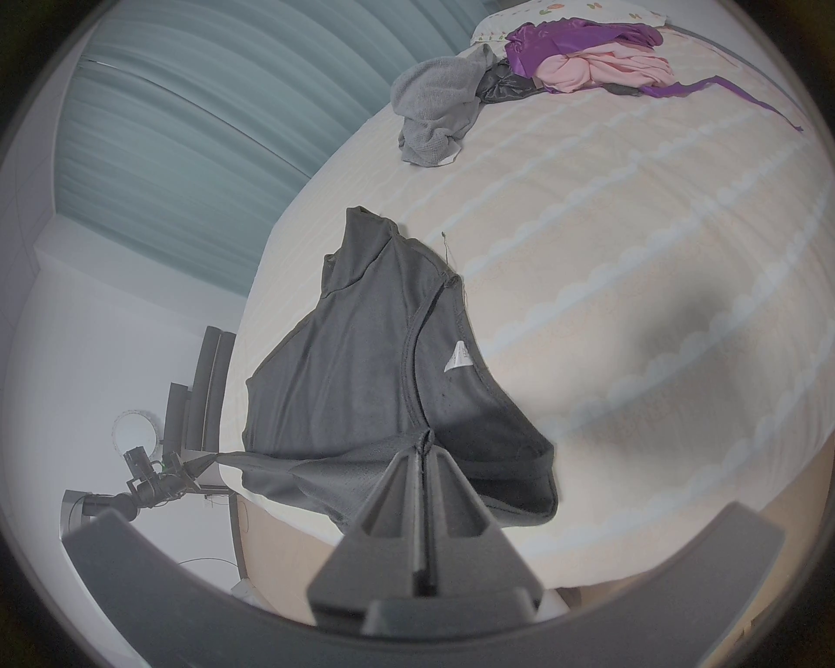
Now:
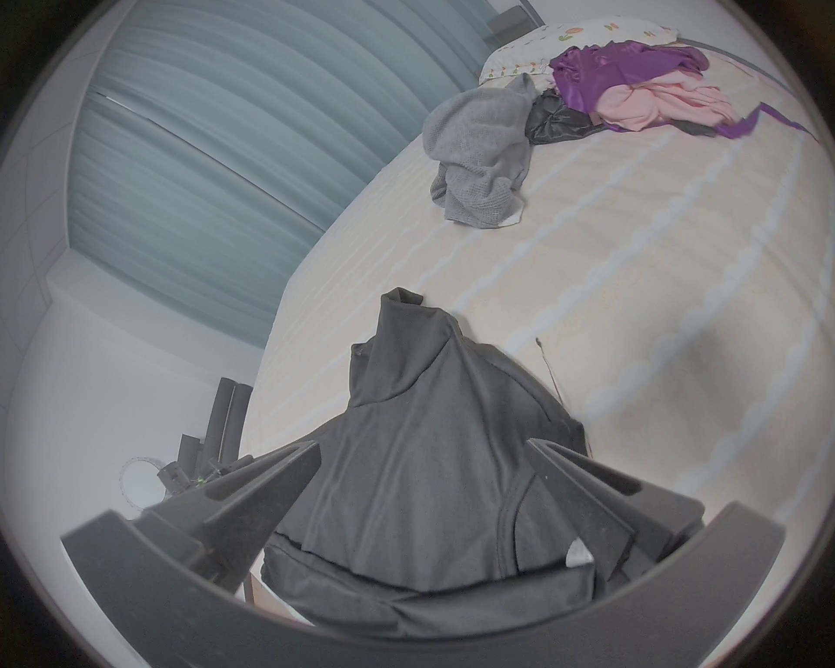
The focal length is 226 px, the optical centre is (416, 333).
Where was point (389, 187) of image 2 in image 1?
[370, 137]
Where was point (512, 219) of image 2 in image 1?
[448, 160]
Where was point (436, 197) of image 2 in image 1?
[401, 145]
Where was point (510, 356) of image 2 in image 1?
[426, 246]
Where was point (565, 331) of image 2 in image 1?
[461, 226]
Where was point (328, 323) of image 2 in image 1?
[309, 251]
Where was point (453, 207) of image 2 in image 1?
[407, 151]
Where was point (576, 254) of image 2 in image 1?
[482, 179]
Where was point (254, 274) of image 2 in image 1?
[239, 222]
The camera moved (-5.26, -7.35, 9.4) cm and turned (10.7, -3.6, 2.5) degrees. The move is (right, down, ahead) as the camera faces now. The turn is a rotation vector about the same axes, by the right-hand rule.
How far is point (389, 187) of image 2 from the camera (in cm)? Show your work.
In image 1: (370, 137)
Lens distortion: too large to triangulate
Estimated depth ≈ 64.3 cm
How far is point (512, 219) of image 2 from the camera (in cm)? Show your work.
In image 1: (448, 160)
Lens distortion: too large to triangulate
Estimated depth ≈ 22.8 cm
